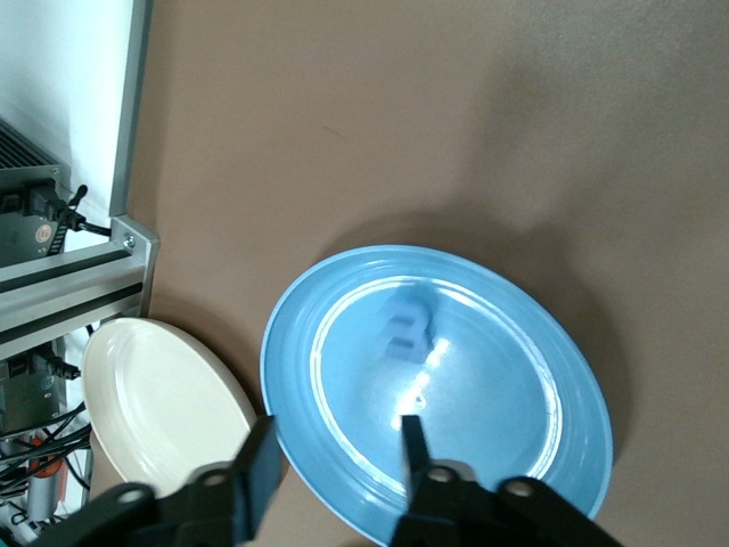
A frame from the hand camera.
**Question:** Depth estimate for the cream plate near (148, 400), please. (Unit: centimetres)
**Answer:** Its depth is about 38.4 centimetres.

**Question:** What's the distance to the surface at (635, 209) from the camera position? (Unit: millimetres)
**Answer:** 188 millimetres, roughly.

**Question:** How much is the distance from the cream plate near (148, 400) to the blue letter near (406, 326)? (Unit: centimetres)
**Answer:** About 26.7 centimetres.

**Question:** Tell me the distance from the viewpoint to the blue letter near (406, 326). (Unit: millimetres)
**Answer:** Its depth is about 245 millimetres.

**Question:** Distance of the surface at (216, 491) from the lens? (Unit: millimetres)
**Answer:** Approximately 110 millimetres.

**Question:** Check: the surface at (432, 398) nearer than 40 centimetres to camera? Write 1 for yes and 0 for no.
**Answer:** 1

